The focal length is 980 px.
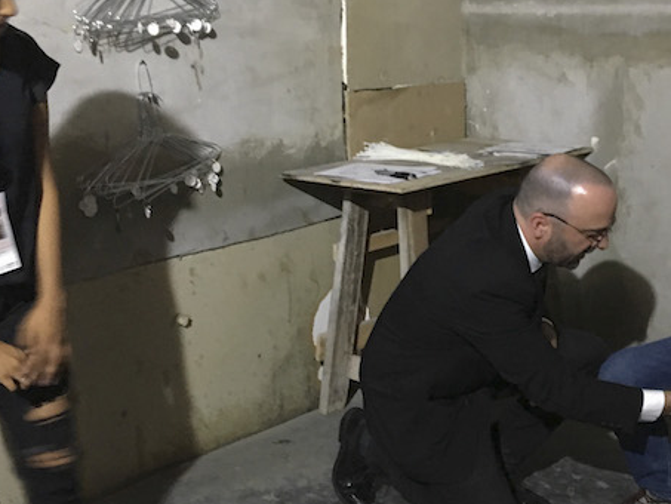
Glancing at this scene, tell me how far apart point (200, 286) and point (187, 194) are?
0.88 ft

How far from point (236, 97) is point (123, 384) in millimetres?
863

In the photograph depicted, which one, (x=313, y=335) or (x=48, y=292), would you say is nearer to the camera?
(x=48, y=292)

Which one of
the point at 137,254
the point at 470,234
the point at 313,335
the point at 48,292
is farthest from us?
the point at 313,335

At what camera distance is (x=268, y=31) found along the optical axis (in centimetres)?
288

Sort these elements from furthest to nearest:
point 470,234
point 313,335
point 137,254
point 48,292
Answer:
point 313,335, point 137,254, point 470,234, point 48,292

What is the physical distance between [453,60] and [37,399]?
211 centimetres

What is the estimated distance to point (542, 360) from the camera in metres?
2.11

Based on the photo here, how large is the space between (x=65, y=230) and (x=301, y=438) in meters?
0.98

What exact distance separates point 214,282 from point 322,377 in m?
0.50

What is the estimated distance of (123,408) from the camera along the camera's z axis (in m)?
2.69

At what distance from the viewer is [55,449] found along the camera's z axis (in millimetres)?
1811

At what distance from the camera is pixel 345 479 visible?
8.43 ft

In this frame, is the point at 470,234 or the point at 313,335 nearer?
the point at 470,234

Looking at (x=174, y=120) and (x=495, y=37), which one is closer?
(x=174, y=120)

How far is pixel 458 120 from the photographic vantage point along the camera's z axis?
11.4 ft

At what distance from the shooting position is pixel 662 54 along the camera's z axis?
9.63 ft

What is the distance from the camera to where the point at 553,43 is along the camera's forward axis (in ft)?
10.5

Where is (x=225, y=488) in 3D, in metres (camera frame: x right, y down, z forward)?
(-0.30, 0.65, 2.69)

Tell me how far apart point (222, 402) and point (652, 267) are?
4.64ft

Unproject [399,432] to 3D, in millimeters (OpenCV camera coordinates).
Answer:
(152, 429, 2310)

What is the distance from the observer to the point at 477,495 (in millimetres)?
2267

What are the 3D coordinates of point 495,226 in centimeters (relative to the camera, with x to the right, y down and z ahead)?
(36, -6, 220)
